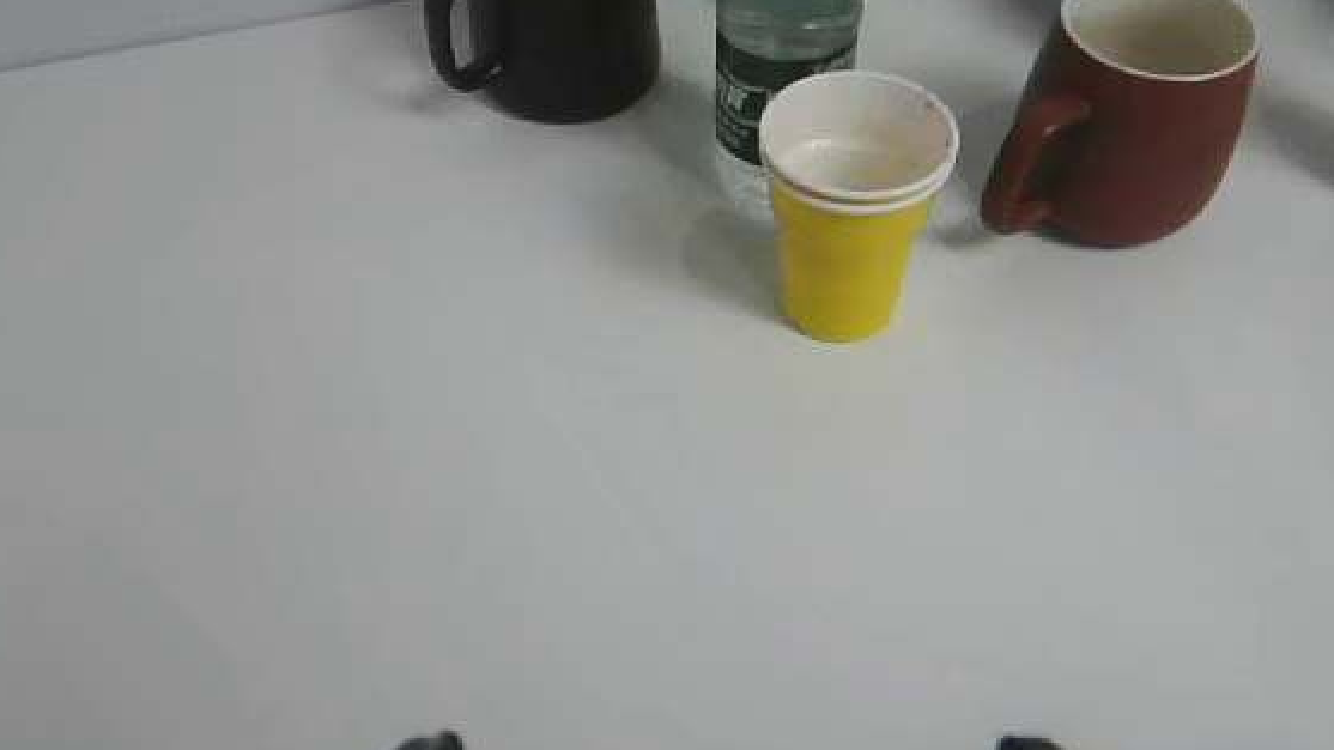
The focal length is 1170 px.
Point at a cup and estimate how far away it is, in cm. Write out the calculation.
Position in the image: (1131, 116)
Opposite edges: (1032, 78), (1229, 158)
Size in pixels = √((1229 - 1032)² + (158 - 78)²) = 213 px
True size ≈ 8.5 cm
Distance = focal length · true size / size in pixels = 1170 · 8.5 / 213 = 46.7 cm
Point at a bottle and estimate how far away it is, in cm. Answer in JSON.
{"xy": [784, 20], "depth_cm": 45.8}
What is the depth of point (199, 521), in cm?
41.5
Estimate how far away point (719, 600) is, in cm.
39.7
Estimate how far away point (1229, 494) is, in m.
0.428
